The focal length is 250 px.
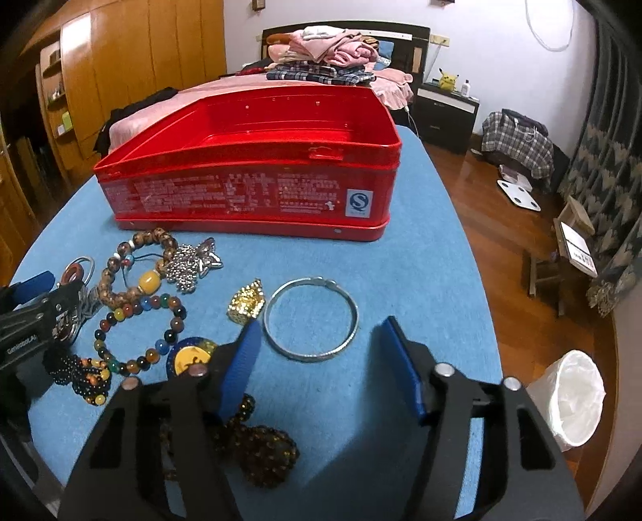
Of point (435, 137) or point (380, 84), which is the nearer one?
point (380, 84)

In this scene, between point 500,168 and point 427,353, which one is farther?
point 500,168

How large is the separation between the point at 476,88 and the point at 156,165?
233.4 centimetres

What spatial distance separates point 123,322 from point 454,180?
63.21 inches

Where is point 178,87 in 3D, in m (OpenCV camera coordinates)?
(-1.896, -2.313, 2.205)

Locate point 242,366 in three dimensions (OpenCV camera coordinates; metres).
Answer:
(-0.031, 0.040, 0.086)

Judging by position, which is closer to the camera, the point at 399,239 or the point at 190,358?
the point at 190,358

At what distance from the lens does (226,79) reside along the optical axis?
1.610m

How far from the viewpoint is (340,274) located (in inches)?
5.88

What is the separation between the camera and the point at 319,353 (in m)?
0.116

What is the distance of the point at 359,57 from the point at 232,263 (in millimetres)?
1394

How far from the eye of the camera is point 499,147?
1384mm

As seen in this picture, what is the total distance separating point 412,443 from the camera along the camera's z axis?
0.084 metres

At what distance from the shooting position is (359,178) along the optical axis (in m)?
0.131

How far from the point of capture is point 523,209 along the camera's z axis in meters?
1.159

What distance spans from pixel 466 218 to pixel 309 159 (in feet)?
3.841

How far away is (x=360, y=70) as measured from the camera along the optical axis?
1.061m

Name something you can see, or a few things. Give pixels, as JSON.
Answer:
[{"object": "bangle", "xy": [311, 319]}]
